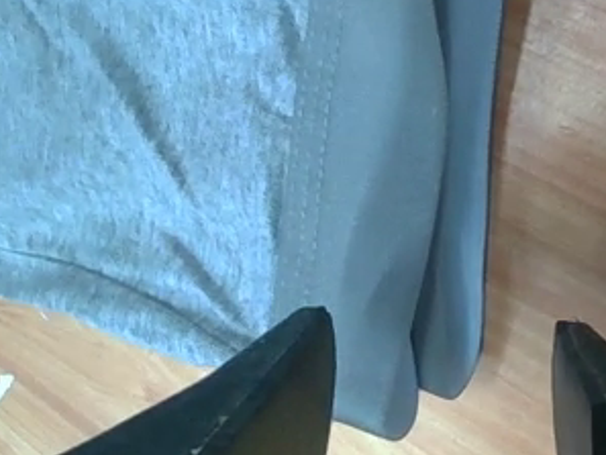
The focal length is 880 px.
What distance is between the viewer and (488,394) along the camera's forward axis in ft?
0.57

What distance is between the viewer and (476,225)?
0.15 m

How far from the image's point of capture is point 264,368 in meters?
0.12

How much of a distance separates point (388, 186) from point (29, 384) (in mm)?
186

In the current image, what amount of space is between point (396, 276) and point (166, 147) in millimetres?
62

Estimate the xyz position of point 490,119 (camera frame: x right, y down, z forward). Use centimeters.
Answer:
(3.3, -1.9, 14.9)

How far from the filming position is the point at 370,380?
0.547 feet

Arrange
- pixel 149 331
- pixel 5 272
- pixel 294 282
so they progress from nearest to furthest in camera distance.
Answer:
pixel 294 282 < pixel 149 331 < pixel 5 272

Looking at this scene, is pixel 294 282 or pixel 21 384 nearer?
pixel 294 282

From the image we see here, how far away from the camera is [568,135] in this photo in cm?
14.1

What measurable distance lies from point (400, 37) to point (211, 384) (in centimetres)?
6.3

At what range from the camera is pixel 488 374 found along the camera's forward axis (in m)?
0.17

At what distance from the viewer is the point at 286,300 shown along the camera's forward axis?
0.18 meters

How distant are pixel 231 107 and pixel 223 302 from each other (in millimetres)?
47

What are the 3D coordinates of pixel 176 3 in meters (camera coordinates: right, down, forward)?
(-0.023, -0.042, 0.172)

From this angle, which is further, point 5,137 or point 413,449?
point 5,137

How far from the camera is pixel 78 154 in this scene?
21.3 centimetres

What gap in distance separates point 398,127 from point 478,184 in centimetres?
1.8

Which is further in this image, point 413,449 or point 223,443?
point 413,449

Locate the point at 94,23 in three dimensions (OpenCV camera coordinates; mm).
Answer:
(-41, -42, 192)

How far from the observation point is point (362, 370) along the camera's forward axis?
0.546ft

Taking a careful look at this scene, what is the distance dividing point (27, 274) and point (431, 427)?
0.387 ft

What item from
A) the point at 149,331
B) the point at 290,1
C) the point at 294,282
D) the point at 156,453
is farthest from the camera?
the point at 149,331
